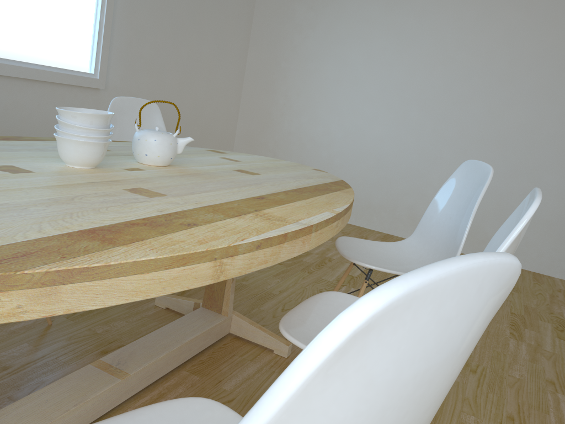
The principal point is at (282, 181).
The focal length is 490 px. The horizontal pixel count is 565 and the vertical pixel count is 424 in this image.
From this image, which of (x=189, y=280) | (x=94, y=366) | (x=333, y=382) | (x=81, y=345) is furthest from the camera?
(x=81, y=345)

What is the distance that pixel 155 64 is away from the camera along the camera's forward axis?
3.82 metres

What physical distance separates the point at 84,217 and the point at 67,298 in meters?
0.26

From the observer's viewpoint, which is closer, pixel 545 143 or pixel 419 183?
pixel 545 143

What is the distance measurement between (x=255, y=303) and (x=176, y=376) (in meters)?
0.78

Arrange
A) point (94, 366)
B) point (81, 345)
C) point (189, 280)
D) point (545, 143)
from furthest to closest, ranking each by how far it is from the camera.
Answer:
point (545, 143), point (81, 345), point (94, 366), point (189, 280)

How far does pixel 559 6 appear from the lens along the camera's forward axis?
3.79 meters

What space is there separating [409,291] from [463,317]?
100 millimetres

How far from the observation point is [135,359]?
5.25 ft

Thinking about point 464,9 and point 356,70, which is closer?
point 464,9

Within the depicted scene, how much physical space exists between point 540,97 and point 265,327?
3030 mm

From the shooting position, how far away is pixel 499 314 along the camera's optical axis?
286 cm

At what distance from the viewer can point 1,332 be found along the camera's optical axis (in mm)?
1805

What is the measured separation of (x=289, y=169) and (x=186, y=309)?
2.52ft

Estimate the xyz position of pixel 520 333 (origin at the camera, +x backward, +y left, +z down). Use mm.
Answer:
(-2632, -1280, 819)

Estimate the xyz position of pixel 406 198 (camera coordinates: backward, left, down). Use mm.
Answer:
(-4401, -1116, 156)

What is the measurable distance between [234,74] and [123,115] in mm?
2390

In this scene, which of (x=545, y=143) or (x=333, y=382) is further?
(x=545, y=143)

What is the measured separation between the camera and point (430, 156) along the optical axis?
429 cm

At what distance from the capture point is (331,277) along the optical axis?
3.02m

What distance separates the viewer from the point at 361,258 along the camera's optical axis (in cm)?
188

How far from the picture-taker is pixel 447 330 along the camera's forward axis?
13.3 inches

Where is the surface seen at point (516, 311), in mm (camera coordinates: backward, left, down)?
(-2967, -1423, 792)
